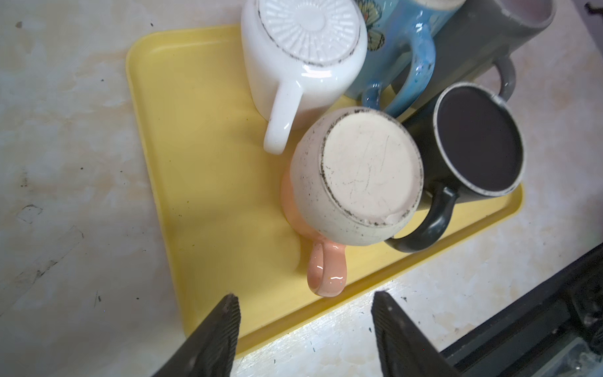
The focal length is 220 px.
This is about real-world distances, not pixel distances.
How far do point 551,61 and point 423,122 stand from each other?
0.405m

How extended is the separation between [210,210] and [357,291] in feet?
0.487

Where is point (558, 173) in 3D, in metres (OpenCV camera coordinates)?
(0.361, -0.019, 0.305)

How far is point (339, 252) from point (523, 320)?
253 mm

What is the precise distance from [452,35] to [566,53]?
376mm

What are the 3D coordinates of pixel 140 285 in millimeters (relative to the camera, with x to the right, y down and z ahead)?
(-126, 71, 177)

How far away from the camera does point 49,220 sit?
17.2cm

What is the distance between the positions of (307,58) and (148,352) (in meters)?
0.229

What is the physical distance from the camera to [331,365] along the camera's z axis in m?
0.197

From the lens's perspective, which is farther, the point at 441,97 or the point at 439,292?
the point at 439,292

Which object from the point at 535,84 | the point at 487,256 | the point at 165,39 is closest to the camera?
the point at 165,39

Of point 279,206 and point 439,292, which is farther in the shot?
point 439,292

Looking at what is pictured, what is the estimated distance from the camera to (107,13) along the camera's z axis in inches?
8.21

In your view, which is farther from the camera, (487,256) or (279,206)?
(487,256)

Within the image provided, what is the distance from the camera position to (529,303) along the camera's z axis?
9.94 inches

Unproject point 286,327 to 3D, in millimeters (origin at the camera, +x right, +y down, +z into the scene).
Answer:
(-12, 106, 185)

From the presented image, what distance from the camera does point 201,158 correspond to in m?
0.202

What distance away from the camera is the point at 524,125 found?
30.8 cm

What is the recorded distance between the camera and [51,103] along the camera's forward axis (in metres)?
0.186

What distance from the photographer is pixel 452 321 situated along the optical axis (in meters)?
0.229

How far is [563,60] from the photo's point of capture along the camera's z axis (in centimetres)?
35.7

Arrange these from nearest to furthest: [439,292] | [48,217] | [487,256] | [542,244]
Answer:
[48,217], [439,292], [487,256], [542,244]

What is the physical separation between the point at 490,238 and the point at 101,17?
463mm
